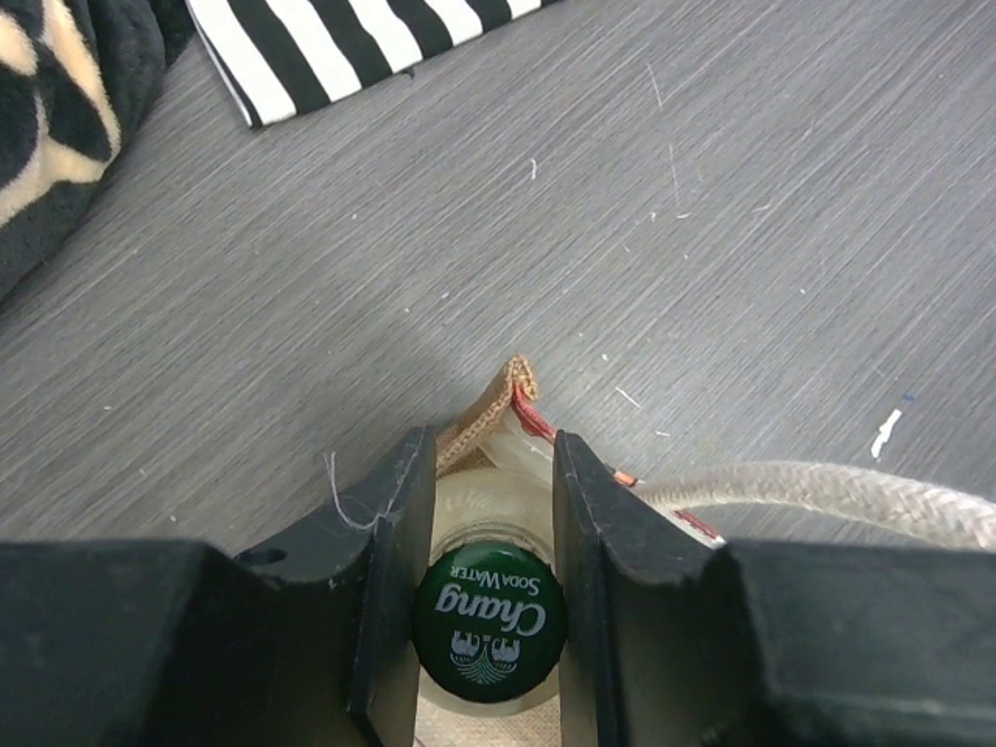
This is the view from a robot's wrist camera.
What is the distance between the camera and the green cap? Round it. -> Roughly 10 cm.
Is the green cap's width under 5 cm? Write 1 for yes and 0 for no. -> 1
